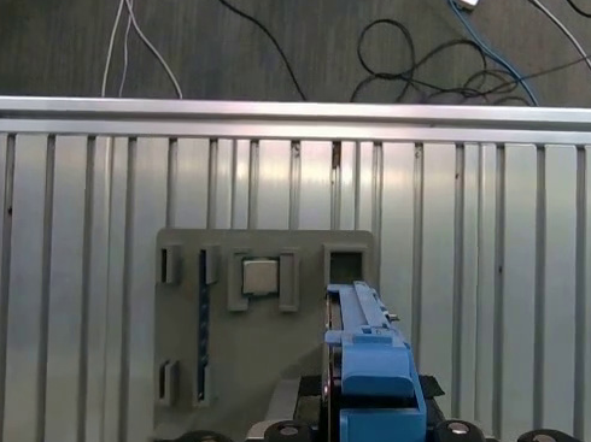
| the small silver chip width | 3.2 cm |
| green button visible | Nope |
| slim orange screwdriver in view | Nope |
